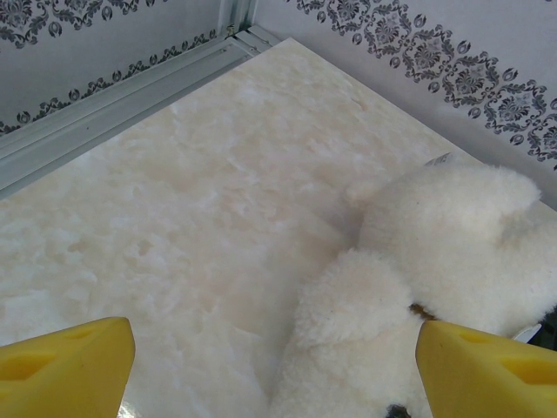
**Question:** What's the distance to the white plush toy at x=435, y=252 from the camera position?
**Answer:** About 21.3 centimetres.

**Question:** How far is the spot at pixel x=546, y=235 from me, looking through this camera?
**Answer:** About 21.1 centimetres.

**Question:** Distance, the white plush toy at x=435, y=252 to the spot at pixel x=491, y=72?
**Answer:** About 30.0 centimetres.

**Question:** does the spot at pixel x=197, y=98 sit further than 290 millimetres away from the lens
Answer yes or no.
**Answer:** Yes.

